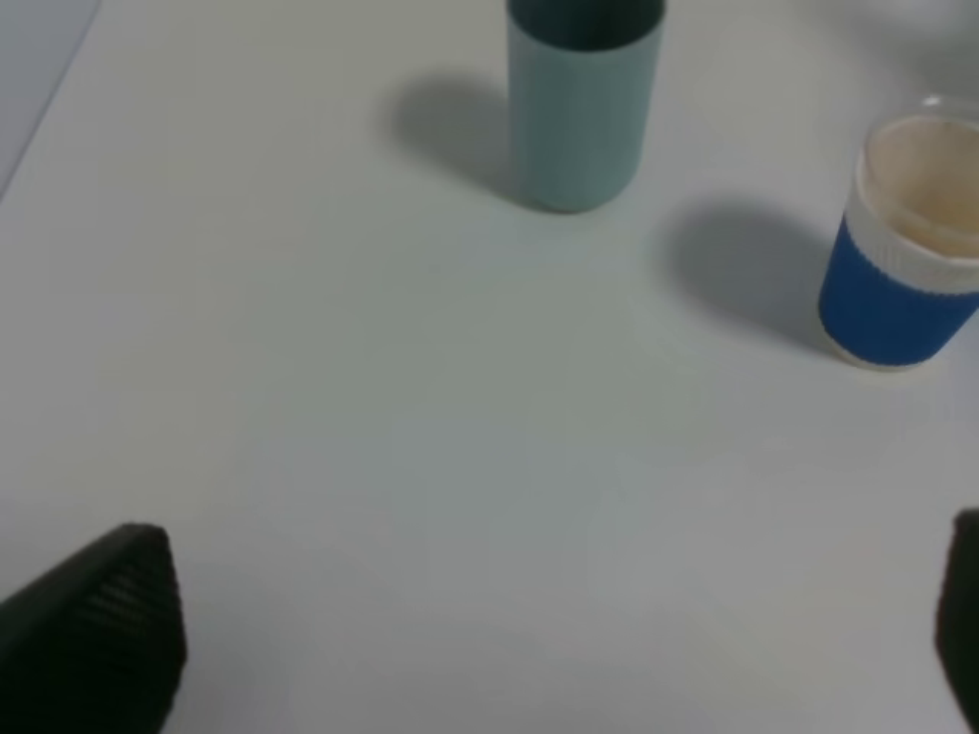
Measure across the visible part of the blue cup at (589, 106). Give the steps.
Real span ≈ 6.0 cm
Opposite edges: (510, 106), (647, 106)
Span in pixels = 647 - 510 = 137 px
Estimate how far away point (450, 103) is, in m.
0.485
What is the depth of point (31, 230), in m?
0.443
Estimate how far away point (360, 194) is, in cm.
45.2
